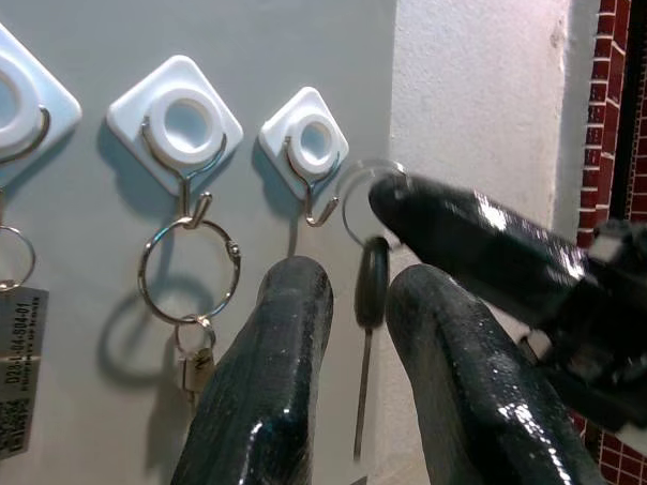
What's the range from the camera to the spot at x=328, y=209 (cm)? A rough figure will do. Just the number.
21
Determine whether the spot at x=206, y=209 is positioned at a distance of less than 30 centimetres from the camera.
Yes
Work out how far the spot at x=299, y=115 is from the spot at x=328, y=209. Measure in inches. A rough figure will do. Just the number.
2
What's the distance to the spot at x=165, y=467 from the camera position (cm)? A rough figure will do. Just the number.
17
